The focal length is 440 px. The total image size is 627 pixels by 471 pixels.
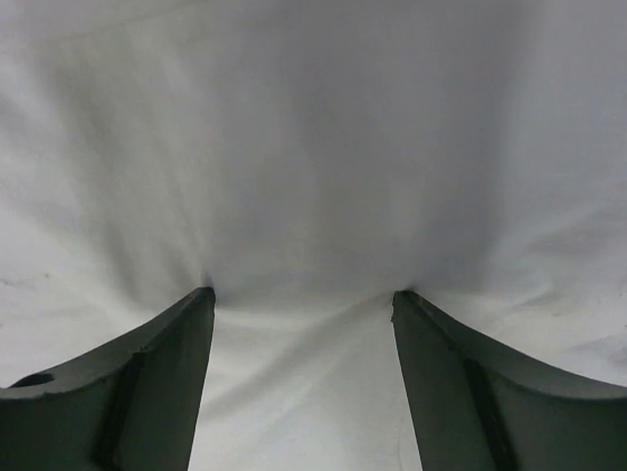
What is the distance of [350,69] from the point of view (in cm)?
11.3

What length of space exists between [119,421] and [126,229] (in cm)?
7.7

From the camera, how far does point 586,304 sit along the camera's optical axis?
15.3 cm

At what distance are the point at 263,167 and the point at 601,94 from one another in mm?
93

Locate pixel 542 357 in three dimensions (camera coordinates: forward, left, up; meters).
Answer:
(0.166, -0.087, -0.046)

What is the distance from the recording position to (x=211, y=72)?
11.3 centimetres

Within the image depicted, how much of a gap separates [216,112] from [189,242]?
1.73 inches

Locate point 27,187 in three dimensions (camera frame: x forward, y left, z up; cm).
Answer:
(13.1, 8.7, 1.5)

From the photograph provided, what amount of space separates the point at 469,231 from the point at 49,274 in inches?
5.55

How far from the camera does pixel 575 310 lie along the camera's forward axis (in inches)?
6.07

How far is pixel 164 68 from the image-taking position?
0.113 meters

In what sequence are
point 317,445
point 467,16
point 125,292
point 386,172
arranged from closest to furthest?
point 467,16 → point 386,172 → point 125,292 → point 317,445

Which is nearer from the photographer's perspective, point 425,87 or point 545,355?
point 425,87

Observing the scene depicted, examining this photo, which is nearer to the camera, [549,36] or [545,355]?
[549,36]

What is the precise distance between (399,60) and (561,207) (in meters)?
0.068

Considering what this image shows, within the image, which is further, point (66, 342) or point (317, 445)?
point (317, 445)

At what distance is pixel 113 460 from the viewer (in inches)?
2.83

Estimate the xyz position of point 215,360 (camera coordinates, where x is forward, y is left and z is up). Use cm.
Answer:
(16.9, 3.8, -4.9)

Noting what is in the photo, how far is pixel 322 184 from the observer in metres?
0.130

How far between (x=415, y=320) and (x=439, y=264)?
0.029 m

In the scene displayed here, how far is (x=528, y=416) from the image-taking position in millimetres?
60

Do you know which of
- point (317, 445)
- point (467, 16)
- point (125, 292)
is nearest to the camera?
point (467, 16)

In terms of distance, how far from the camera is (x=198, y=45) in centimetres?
11.0
